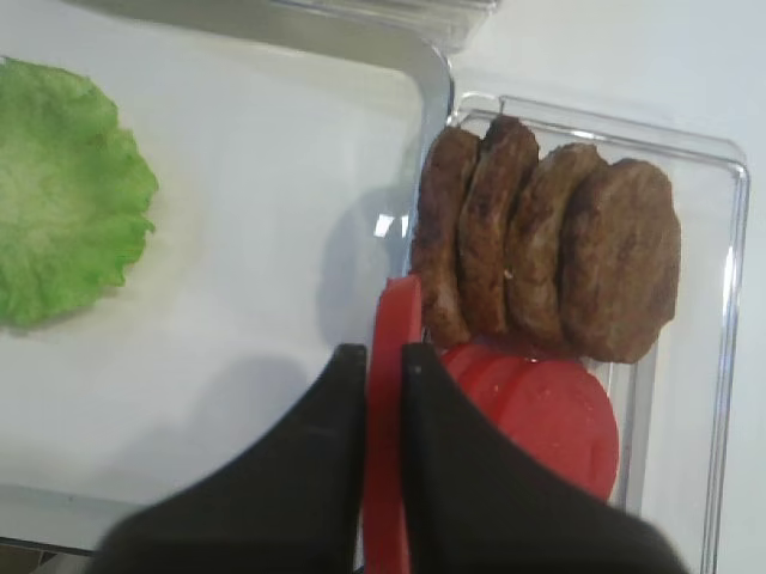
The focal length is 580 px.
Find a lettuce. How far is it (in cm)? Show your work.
Pixel: (78, 185)
Edge pixels: (78, 77), (78, 307)
Apparent size = 307 − 77 = 230 px
Real size ≈ 10.3 cm
Depth = focal length × real size / apparent size = 580 × 10.3 / 230 = 26.0 cm
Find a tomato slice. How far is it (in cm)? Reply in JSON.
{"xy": [554, 411], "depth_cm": 25.6}
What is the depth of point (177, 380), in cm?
27.5
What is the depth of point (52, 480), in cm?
26.5
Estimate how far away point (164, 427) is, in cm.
27.3
